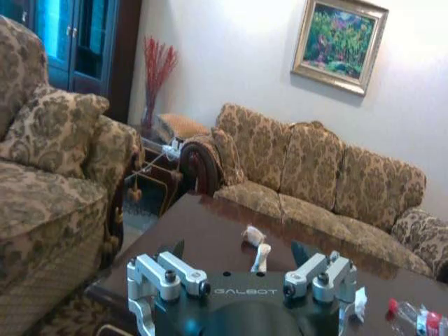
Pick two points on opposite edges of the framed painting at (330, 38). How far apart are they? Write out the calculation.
True span ≈ 78.0 cm
Opposite edges: (300, 30), (377, 52)
Span in the image = √((377 − 300)² + (52 − 30)²) = 80 px
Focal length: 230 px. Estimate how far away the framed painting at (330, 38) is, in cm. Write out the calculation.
Distance from the camera = focal length × true span ÷ span in the image = 230 × 78.0 ÷ 80 = 224.2 cm
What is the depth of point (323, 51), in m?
2.376
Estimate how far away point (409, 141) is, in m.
2.340
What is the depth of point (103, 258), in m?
1.323
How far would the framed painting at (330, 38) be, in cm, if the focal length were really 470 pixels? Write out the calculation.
Distance from the camera = focal length × true span ÷ span in the image = 470 × 78.0 ÷ 80 = 458.2 cm
